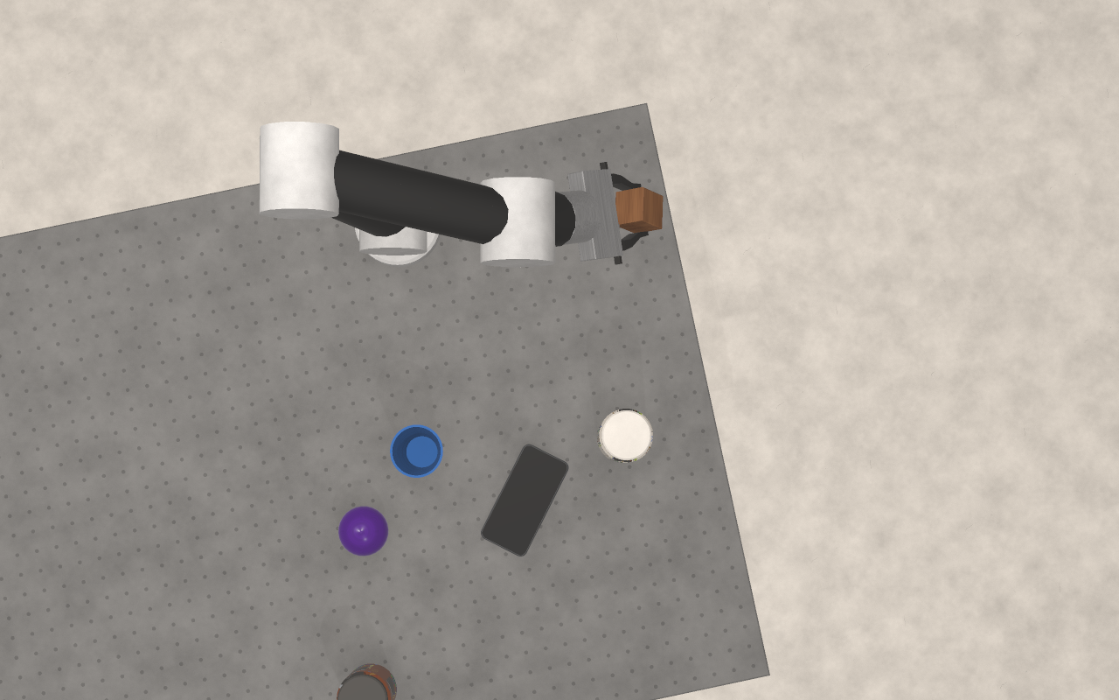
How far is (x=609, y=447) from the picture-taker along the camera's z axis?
2373 mm

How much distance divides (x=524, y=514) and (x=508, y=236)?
0.495 metres

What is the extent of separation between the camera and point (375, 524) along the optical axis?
2.458m

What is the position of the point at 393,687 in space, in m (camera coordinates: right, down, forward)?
(-0.219, 0.446, 2.461)

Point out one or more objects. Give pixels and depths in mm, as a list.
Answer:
- ball (363, 530): 2451 mm
- cube (639, 210): 2379 mm

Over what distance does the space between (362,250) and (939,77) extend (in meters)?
1.313

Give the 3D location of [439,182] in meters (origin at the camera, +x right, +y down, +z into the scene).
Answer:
(-0.138, -0.192, 2.132)

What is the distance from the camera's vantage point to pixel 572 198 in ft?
7.407

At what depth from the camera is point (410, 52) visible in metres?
3.288

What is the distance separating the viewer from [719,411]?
127.98 inches

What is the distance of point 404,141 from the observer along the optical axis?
3.278 m

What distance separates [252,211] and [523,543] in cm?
58.5

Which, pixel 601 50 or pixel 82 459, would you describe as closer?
pixel 82 459

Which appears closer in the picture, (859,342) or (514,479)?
(514,479)

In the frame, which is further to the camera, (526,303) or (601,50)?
(601,50)

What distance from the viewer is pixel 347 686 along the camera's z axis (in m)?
2.383

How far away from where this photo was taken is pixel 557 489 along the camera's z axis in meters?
2.514

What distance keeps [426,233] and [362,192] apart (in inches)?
14.15
